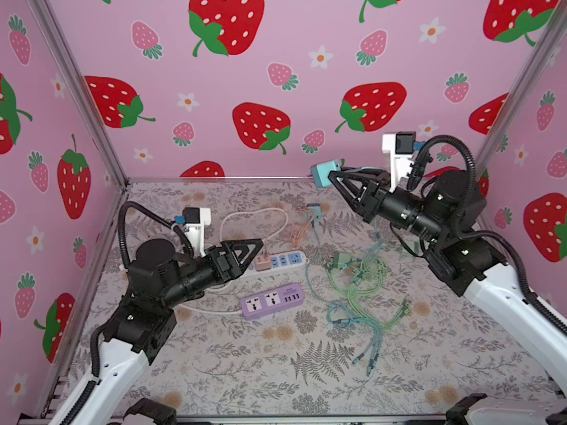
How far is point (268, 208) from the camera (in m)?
1.167
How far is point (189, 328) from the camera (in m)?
0.915
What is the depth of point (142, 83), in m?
1.000
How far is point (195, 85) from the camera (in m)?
1.010
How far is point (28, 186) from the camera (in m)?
0.827
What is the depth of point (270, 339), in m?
0.900
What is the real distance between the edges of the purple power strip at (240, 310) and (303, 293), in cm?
16.6
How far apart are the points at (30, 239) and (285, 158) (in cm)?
74.4
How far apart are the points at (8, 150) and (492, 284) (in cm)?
91.4
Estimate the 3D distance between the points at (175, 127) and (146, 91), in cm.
13.5
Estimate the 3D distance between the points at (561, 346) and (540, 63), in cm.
80.4
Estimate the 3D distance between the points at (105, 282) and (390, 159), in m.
0.823
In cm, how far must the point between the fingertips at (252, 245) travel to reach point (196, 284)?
13.6
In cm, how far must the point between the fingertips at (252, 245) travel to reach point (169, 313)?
20.4
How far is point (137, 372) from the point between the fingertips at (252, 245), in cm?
28.8
